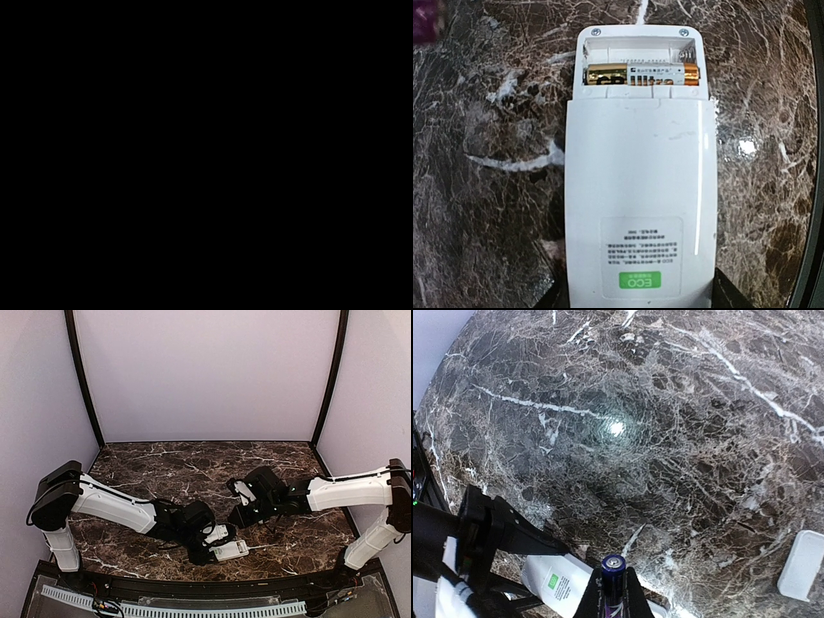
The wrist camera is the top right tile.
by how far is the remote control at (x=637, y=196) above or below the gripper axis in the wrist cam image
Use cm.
up 4.2
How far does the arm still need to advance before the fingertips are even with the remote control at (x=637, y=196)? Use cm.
0.5
